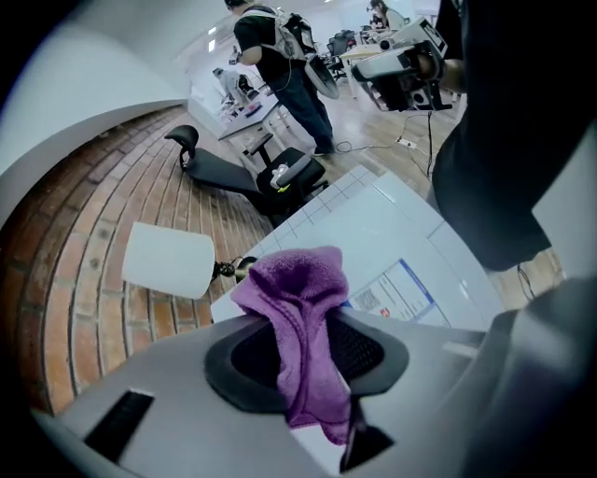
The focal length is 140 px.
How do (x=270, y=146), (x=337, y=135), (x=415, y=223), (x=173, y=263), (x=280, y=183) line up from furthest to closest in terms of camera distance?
(x=270, y=146) > (x=337, y=135) > (x=280, y=183) > (x=173, y=263) > (x=415, y=223)

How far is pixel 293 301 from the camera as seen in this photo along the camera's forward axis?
9.4 cm

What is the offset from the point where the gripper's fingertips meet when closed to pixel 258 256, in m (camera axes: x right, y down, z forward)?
(-0.160, 0.013, 0.386)

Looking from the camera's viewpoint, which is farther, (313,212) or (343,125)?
(343,125)

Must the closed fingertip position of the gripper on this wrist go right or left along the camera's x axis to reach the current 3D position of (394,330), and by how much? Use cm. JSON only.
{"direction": "right", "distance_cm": 4.2}

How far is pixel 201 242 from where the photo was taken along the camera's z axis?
0.281 m

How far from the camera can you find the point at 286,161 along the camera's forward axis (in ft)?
3.426

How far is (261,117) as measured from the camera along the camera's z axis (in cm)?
100.4

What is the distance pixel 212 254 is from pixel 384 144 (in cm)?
178.9

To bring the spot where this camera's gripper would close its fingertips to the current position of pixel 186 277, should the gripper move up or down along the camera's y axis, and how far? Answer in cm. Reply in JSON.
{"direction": "down", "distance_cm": 2.5}

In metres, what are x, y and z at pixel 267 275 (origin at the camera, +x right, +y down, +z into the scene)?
(-0.023, 0.026, 0.091)

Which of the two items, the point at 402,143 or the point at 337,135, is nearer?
the point at 402,143

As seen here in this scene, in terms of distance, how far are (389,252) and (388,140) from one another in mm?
1790

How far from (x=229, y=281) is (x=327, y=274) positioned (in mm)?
509

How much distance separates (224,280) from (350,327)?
51.3 centimetres

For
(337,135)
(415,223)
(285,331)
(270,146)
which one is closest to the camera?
(285,331)

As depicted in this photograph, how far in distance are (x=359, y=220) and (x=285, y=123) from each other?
2829 millimetres

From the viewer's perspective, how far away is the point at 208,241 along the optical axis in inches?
11.62

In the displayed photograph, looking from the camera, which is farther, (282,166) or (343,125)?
(343,125)

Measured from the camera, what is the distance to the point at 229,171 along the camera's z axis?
0.796 meters

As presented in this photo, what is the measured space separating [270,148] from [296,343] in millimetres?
2346

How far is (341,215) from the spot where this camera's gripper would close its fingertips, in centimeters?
8.8

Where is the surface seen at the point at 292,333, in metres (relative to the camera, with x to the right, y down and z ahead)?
(-0.006, 0.066, 0.086)

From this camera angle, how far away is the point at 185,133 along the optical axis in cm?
47.3

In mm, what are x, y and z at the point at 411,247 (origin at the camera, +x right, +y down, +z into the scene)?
(94, 9, 102)

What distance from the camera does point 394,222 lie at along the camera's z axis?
0.375 feet

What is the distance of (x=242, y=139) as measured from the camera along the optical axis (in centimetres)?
252.4
